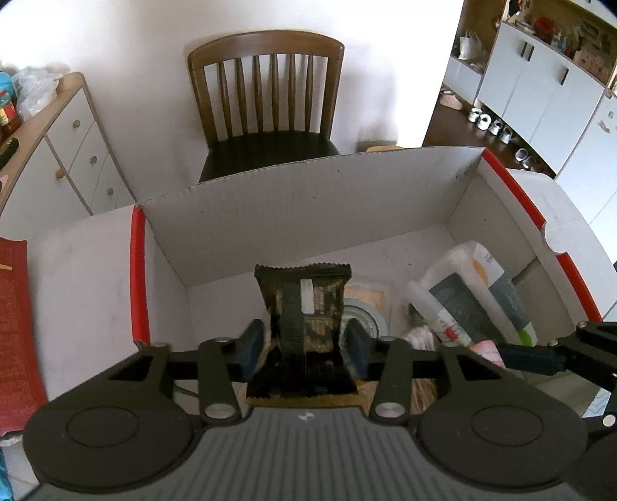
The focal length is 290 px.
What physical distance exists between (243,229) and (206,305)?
7.8 centimetres

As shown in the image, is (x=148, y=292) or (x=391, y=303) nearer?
(x=148, y=292)

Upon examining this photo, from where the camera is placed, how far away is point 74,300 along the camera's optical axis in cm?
22.4

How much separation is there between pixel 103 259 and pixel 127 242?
0.034 metres

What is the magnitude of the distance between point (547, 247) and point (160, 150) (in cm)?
106.6

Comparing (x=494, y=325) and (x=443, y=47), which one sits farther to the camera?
(x=443, y=47)

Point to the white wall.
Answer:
[135,34]

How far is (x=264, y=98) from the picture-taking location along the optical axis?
83.3cm

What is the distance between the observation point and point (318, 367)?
0.125m

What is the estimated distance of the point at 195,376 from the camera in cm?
8.5

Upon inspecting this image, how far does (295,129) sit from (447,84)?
2217 millimetres

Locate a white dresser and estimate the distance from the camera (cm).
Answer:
[73, 153], 53.4 cm

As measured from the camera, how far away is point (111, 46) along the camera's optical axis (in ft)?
1.688

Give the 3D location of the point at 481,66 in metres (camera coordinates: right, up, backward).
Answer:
(1.521, 1.650, -1.736)

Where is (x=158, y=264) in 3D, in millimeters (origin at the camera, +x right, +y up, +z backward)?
(-93, -4, -167)

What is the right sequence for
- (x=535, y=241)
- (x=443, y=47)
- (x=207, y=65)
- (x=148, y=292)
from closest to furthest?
1. (x=148, y=292)
2. (x=535, y=241)
3. (x=207, y=65)
4. (x=443, y=47)

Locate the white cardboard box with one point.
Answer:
(308, 192)

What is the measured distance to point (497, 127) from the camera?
72.19 inches

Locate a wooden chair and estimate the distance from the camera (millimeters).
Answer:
(266, 103), 846 millimeters

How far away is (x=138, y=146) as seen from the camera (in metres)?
0.833

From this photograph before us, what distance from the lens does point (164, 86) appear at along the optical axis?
701 mm
